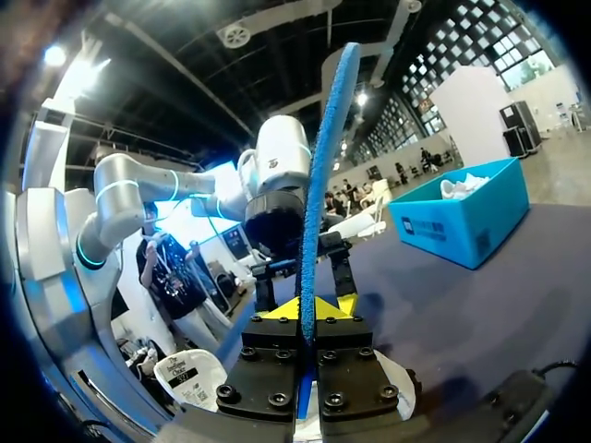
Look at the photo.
Operator: What's the depth to the spot at pixel <208, 264>? Use a full sentence.
Robot: The z-distance from the camera to the spot at pixel <208, 264> is 3.22 m.
Operator: Depth estimate for the spot at pixel <212, 90>, please. Use a full sentence.
Robot: The image puts the spot at pixel <212, 90> at a depth of 3.71 m.
Operator: Depth to the spot at pixel <425, 348>, please. Use a full sentence.
Robot: From where the picture was taken, the spot at pixel <425, 348> is about 0.19 m away.
Operator: need distance the spot at pixel <208, 264> to the spot at pixel <214, 160>
Use a full sentence.
Robot: The spot at pixel <214, 160> lies at a distance from the spot at pixel <208, 264> of about 4.34 m.
Operator: Where along the depth axis is the spot at pixel <422, 192>, counting from the camera? Use a full sentence.
Robot: The spot at pixel <422, 192> is at a depth of 0.60 m.
Operator: Work out whether the spot at pixel <226, 273> or the spot at pixel <214, 160> is the more distant one. Use a full sentence.
Robot: Of the spot at pixel <226, 273> and the spot at pixel <214, 160>, the more distant from the viewpoint is the spot at pixel <214, 160>.
Operator: Estimate depth: the spot at pixel <153, 308>. Use a full sentence.
Robot: Seen from the camera, the spot at pixel <153, 308> lies at a depth of 2.08 m.
Operator: Estimate how far the spot at pixel <422, 192> lies from the spot at pixel <226, 273> in the physical scene. Use a full sentence.
Robot: A string stretched from the spot at pixel <226, 273> to the spot at pixel <422, 192> would measure 3.82 m.
